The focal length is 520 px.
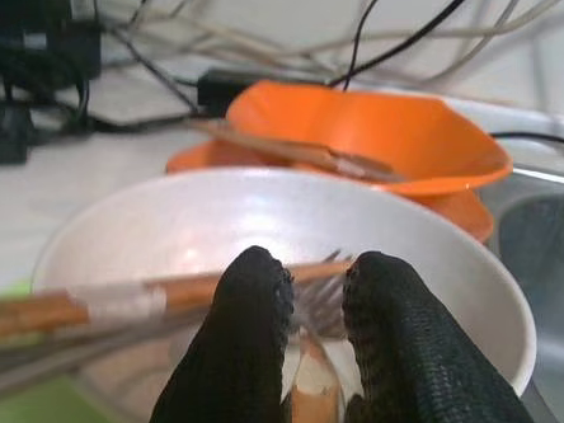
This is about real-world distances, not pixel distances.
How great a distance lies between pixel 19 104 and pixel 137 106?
112 mm

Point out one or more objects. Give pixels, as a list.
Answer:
- chopstick (55, 309)

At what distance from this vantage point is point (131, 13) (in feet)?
1.974

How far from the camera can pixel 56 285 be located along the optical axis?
0.153m

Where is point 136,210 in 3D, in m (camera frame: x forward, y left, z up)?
(0.206, 0.059, 0.000)

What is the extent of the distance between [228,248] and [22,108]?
29.8cm

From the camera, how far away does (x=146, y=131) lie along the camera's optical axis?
48.3 centimetres

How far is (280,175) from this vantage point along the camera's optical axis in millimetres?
238

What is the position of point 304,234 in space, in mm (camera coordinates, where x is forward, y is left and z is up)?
(233, -10, -11)

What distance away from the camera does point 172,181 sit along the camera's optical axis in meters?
0.219

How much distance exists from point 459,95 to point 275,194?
0.397m

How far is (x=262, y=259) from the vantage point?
0.311 feet

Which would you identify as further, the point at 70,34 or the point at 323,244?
the point at 70,34

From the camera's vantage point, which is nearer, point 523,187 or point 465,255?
point 465,255

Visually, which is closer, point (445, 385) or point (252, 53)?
point (445, 385)

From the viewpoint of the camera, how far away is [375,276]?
8.6 centimetres

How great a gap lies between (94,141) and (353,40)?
283 mm

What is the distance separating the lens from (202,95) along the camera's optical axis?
1.838 ft
